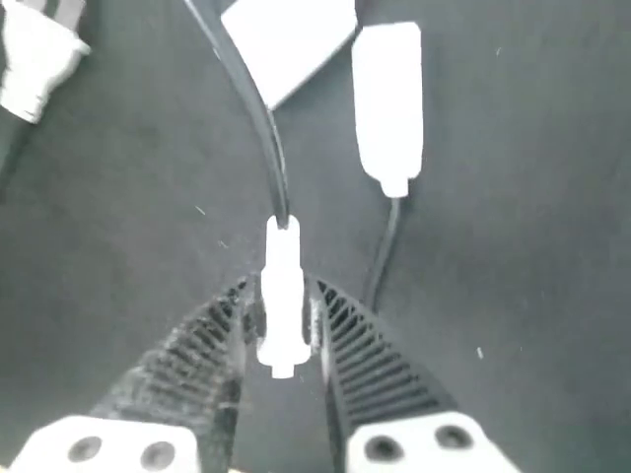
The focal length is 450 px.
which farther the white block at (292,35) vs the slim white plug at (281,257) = The white block.
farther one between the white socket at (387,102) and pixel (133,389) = The white socket at (387,102).
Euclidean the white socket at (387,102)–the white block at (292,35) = 4.2 centimeters.
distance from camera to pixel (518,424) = 21.2 centimeters.
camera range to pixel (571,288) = 20.0 centimeters.
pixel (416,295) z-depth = 19.9 centimeters.
